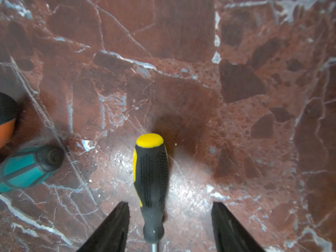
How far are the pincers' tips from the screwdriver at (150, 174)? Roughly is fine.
About 27mm
